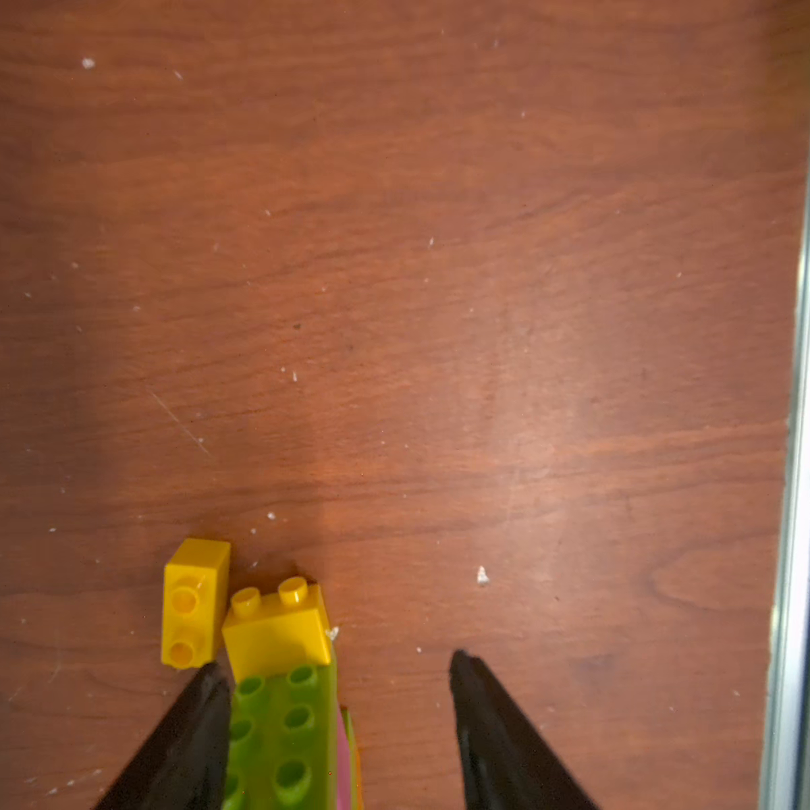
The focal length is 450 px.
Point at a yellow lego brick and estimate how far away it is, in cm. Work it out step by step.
Position in the image: (196, 578)
Edges: (163, 601), (225, 606)
Span in pixels = √((225 − 163)² + (606 − 601)²) = 62 px
True span ≈ 1.9 cm
Depth = focal length × true span ÷ span in pixels = 450 × 1.9 ÷ 62 = 13.8 cm
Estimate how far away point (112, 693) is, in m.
0.17
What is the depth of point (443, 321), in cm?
14.7
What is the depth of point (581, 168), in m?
0.14
